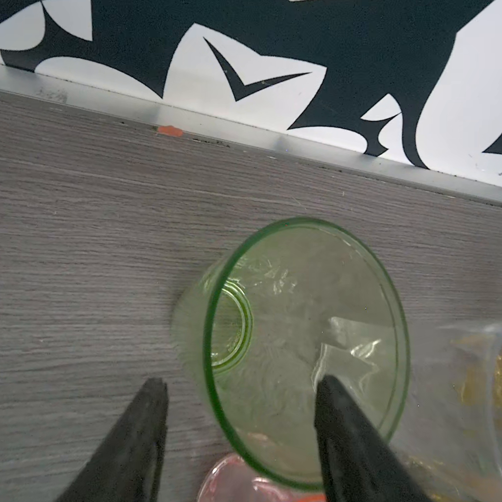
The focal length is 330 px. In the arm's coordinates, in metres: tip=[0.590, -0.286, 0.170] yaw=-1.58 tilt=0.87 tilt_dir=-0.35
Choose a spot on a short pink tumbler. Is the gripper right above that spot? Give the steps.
Short pink tumbler: pixel (246, 488)
Going straight down, the gripper lands at: (227, 395)
Error right in the picture ≈ 0.065 m
Error up in the picture ≈ -0.076 m
Picture right, in the arm's axes = (cos(yaw), sin(yaw)) = (cos(-1.58), sin(-1.58)) = (-0.009, -1.000)
Picture up, in the arm's axes = (-sin(yaw), cos(yaw)) = (1.000, -0.009)
Move = error right · picture right + error up · picture up = 0.065 · (-0.009, -1.000) + (-0.076) · (1.000, -0.009) = (-0.077, -0.064) m
Goal = tip + move = (0.590, -0.286) + (-0.077, -0.064) = (0.513, -0.350) m
Distance to move = √((-0.077)² + (-0.064)²) = 0.100 m
Lined up (within 0.02 m)? 0.100 ≥ 0.02, so no
